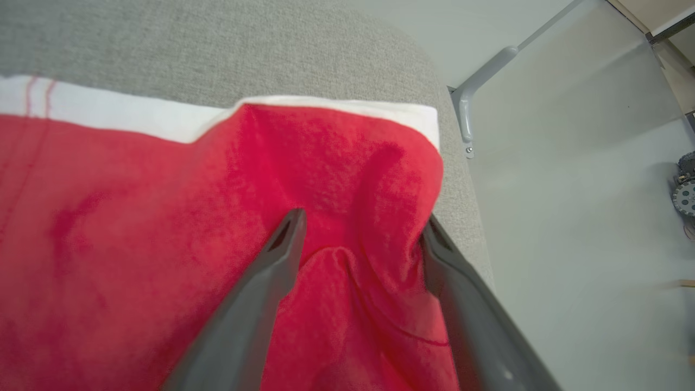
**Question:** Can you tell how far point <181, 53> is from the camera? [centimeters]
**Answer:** 14.0 cm

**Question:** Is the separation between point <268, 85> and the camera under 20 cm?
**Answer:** yes

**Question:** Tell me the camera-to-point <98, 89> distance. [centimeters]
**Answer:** 11.6 cm

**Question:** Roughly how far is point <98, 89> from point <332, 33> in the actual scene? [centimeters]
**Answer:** 15.7 cm

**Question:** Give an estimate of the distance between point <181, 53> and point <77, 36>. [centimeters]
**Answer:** 4.5 cm

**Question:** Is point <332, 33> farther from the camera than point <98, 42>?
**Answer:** yes

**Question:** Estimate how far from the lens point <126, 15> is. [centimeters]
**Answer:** 13.4 cm

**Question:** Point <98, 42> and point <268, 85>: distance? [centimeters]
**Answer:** 8.2 cm

